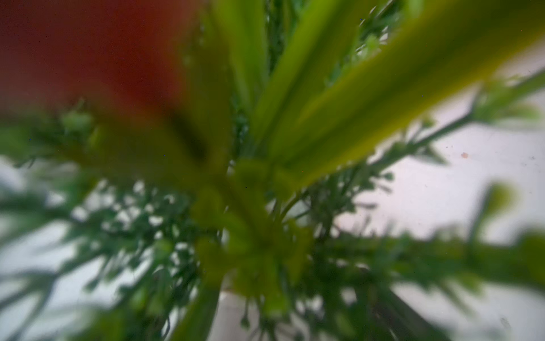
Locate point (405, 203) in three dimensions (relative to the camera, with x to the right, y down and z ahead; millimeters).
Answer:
(125, 28, 170)

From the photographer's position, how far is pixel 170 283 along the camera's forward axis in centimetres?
8.6

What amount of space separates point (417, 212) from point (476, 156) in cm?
10.6

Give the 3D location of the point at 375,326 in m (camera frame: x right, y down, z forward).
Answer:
(0.041, 0.054, 0.071)

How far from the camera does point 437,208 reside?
0.167m

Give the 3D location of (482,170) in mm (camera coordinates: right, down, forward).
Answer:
(215, 0, 189)

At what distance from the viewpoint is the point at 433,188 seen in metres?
0.178

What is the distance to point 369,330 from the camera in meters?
0.071

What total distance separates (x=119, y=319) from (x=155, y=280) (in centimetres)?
1.8

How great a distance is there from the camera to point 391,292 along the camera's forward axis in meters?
0.076

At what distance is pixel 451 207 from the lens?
0.550 ft

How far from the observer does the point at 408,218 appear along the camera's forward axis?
0.534ft

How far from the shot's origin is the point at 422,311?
0.127 meters

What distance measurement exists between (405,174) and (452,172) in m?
0.047

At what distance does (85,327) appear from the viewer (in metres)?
0.107

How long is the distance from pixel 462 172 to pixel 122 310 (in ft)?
0.900
